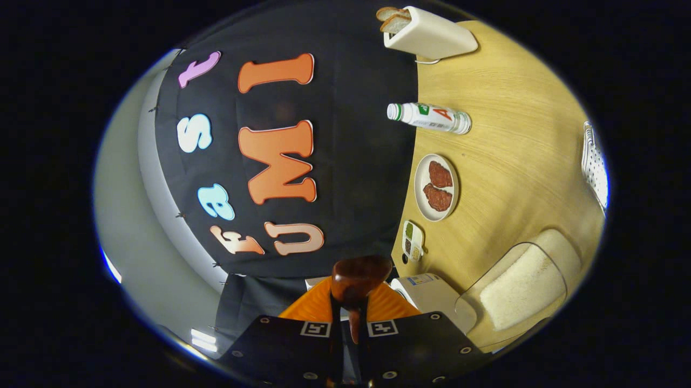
the spot at (336, 183) distance from viewpoint: 0.725 metres
the spot at (231, 217) depth (from camera): 0.779 metres
farther-by the spot at (347, 86) vs the spot at (431, 280): 0.114 metres
greater camera distance (the spot at (237, 152), the spot at (347, 205)): The spot at (347, 205)
distance from the spot at (231, 217) to the spot at (347, 205): 0.629 metres
d(the spot at (237, 152), the spot at (348, 295)): 0.727 metres
